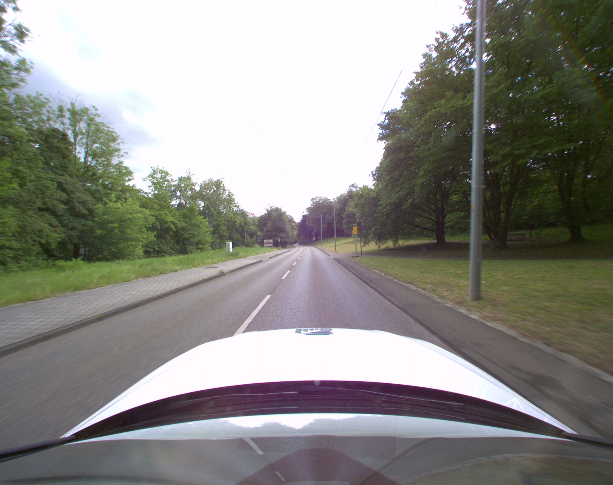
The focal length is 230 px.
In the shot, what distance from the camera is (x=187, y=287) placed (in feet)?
27.6

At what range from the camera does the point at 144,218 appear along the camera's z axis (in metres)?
23.8

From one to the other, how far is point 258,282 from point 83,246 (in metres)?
26.0

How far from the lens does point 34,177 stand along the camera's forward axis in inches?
637

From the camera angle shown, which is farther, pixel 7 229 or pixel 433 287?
pixel 7 229

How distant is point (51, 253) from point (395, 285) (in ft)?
89.6

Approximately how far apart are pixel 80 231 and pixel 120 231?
2.94m

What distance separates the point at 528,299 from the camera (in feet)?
14.8

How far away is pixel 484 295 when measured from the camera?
501 centimetres

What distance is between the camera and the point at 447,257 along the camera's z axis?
52.5ft

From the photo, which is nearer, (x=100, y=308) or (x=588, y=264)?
(x=100, y=308)

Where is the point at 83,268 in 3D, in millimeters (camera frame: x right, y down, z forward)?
(-12709, 1508, 12820)

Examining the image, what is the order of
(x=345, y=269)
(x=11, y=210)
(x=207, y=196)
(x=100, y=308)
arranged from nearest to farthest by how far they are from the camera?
(x=100, y=308) < (x=345, y=269) < (x=11, y=210) < (x=207, y=196)

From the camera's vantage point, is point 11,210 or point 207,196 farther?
point 207,196

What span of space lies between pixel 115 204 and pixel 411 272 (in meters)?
25.6

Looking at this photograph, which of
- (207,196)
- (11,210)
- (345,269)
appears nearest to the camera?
(345,269)

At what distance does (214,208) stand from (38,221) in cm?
4104

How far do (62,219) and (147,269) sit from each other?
49.1 ft

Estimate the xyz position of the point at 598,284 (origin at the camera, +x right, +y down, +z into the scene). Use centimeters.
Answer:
(603, 88, 480)

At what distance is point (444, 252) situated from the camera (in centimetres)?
1799

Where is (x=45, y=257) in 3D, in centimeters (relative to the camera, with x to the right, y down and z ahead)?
(-2014, 125, 1742)

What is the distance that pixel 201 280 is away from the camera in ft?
32.0

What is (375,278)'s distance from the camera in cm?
880
